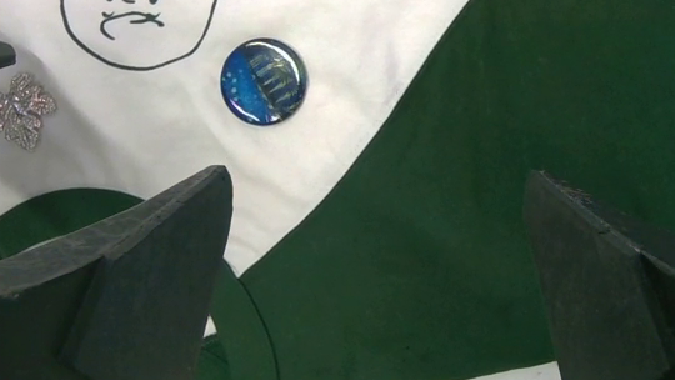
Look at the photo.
Pushing the sparkly silver brooch from its right side in the image, would it travel toward the edge or the middle of the photo?
=> the edge
If a strip of tape covers one side edge of the picture far enough to hide the sparkly silver brooch but not the round blue badge, which edge is it on: right or left?
=> left
